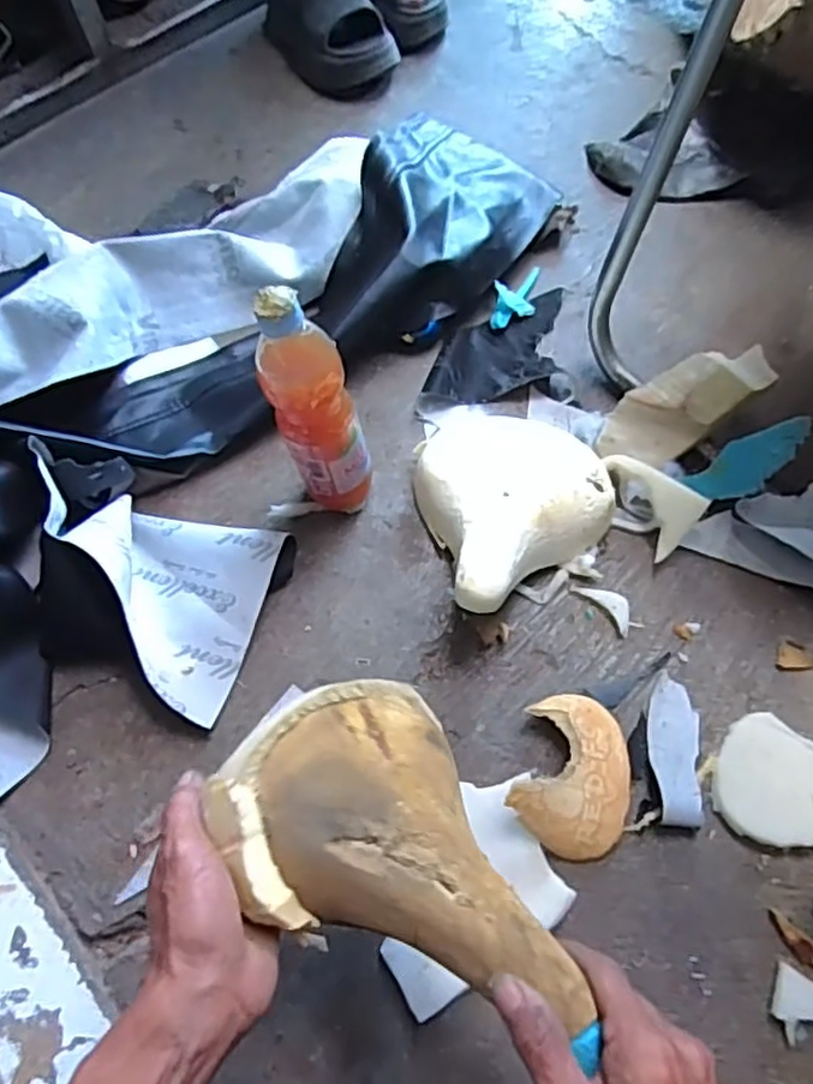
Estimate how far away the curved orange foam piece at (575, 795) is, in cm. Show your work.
Endpoints: (570, 694), (570, 862)
Actual size ≈ 13.3 cm
Size in the image = 862 - 694 = 168 px
Focal length ≈ 750 px
Depth = focal length · actual size / size in the image = 750 · 13.3 / 168 = 59.4 cm
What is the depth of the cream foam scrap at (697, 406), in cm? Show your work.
Endpoints: (605, 457), (757, 345)
Actual size ≈ 17.7 cm
Size in the image = √((757 - 605)² + (457 - 345)²) = 189 px
Depth = focal length · actual size / size in the image = 750 · 17.7 / 189 = 70.2 cm
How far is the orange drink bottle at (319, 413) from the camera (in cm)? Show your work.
Endpoints: (276, 285), (343, 514)
Actual size ≈ 19.9 cm
Size in the image = √((343 - 276)² + (514 - 285)²) = 239 px
Depth = focal length · actual size / size in the image = 750 · 19.9 / 239 = 62.4 cm
